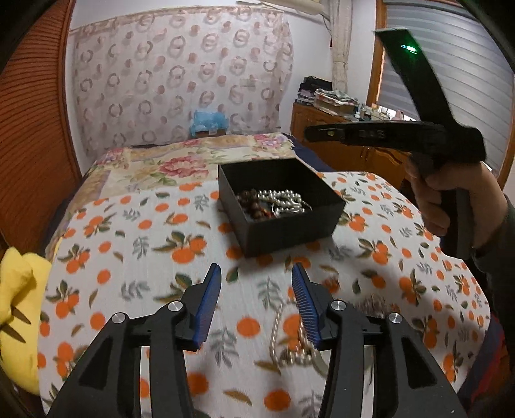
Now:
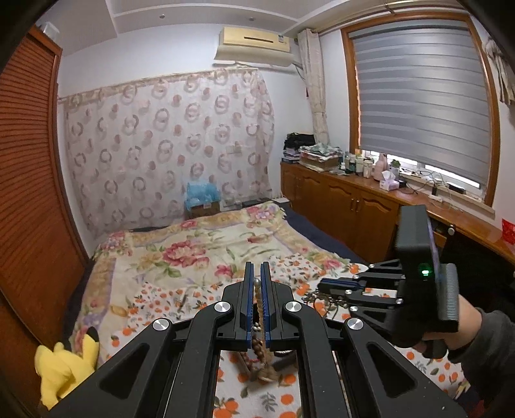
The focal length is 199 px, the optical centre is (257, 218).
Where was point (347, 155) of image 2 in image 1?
[363, 107]
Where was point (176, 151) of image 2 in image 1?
[188, 78]
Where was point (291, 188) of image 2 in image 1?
[301, 129]
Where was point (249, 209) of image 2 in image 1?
[256, 136]
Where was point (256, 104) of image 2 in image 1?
[276, 43]
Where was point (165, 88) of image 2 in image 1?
[184, 18]
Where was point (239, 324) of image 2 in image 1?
on the gripper
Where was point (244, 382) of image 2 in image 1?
[234, 259]
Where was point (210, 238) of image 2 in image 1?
[212, 155]
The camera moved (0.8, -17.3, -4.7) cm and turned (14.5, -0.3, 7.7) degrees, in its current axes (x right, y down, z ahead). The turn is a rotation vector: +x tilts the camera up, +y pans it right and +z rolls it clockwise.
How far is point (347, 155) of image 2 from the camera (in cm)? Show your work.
Match in image 1: (363, 107)
Lens distortion: too large to triangulate
Estimated depth ≈ 181.2 cm
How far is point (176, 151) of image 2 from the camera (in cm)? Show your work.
Match in image 1: (188, 78)
Lens distortion: too large to triangulate
Estimated depth ≈ 181.4 cm
